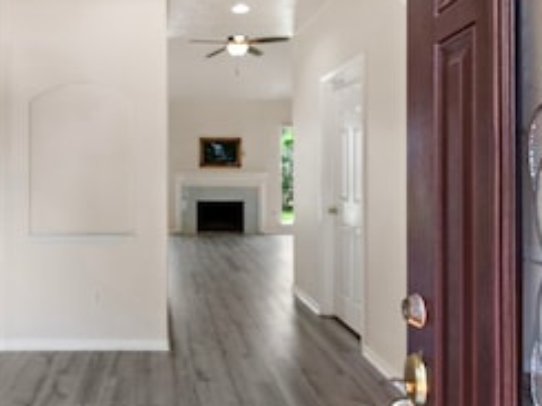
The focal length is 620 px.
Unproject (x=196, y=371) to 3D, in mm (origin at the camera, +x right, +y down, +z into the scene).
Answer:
(-515, 1089, 4044)

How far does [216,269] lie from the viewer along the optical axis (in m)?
8.39

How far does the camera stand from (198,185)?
1275 centimetres

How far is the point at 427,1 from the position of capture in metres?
1.19

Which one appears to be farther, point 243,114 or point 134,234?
point 243,114

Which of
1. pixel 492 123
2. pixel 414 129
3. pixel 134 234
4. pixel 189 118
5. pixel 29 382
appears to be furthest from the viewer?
pixel 189 118

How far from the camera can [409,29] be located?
50.6 inches

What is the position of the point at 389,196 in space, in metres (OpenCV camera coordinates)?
(0.70, -0.05, 4.05)

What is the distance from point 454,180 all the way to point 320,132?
4.59m

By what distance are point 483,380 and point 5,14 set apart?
4189 mm

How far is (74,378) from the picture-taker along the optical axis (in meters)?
3.76

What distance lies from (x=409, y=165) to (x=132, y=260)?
3.46 meters

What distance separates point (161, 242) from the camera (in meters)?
4.46

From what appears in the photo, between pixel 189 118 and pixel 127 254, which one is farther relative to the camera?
pixel 189 118

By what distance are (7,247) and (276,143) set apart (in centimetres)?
922

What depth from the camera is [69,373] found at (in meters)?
3.83

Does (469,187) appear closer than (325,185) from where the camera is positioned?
Yes

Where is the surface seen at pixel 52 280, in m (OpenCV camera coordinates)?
(-1.61, 0.57, 4.32)

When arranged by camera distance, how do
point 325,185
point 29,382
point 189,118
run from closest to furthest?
point 29,382 → point 325,185 → point 189,118

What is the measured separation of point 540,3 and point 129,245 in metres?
3.83

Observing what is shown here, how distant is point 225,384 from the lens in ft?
12.5

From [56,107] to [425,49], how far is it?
11.8ft

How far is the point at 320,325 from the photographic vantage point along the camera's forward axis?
17.7 feet
